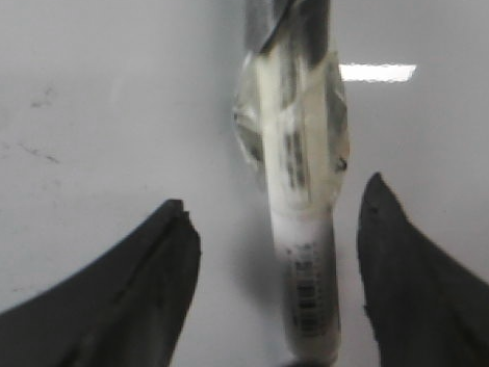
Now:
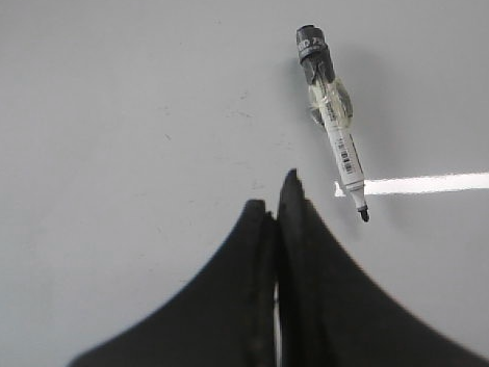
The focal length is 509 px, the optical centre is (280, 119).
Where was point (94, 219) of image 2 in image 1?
out of view
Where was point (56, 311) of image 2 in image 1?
out of view
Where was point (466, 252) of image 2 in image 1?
out of view
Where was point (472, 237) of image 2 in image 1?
out of view
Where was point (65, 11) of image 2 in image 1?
out of view
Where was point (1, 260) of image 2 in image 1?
out of view
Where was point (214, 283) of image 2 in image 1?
on the gripper
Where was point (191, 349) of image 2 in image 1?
on the gripper
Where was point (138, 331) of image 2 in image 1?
on the gripper
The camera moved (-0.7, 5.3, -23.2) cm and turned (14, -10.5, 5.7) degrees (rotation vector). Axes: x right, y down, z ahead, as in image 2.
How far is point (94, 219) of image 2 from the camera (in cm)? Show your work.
Same point in image 1: out of view, so can't triangulate
Depth by eye ≈ 35.4 cm
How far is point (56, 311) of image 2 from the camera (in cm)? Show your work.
Same point in image 1: out of view, so can't triangulate
Depth by eye ≈ 34.3 cm
